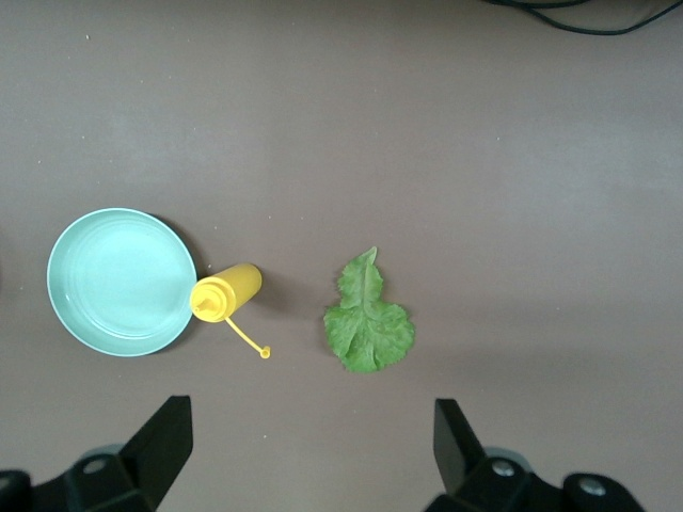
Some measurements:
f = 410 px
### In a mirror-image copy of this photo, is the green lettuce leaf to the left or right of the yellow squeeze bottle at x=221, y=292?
Left

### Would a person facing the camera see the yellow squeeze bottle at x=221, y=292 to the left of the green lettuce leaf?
No

